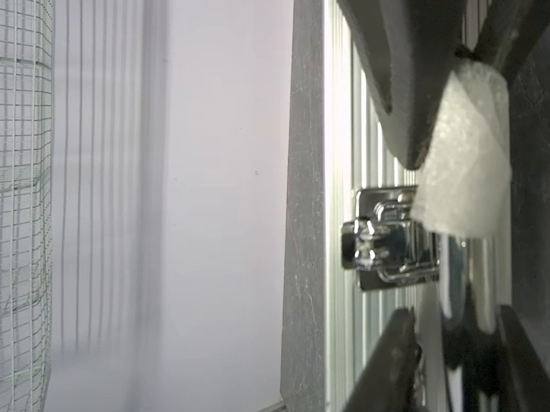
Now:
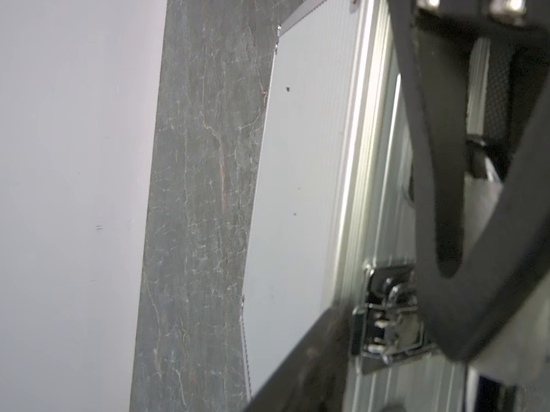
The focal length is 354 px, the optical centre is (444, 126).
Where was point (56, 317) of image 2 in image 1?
[232, 239]
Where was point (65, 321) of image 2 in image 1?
[238, 243]
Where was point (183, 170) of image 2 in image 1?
[308, 126]
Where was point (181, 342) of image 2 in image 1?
[311, 272]
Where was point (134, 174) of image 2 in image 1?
[278, 130]
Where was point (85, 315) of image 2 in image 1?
[250, 241]
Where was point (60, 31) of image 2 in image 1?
[221, 11]
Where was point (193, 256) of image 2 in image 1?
[317, 200]
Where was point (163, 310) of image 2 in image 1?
[299, 244]
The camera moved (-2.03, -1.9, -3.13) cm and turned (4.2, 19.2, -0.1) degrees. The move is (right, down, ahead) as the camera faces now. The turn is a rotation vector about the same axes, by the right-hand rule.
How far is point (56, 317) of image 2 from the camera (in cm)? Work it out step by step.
Same point in image 1: (232, 239)
Lens distortion: small, but non-square pixels can throw off triangulation
Depth by eye ≈ 44.1 cm
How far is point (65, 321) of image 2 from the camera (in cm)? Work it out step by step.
Same point in image 1: (238, 243)
Lens distortion: small, but non-square pixels can throw off triangulation
Depth by eye ≈ 44.7 cm
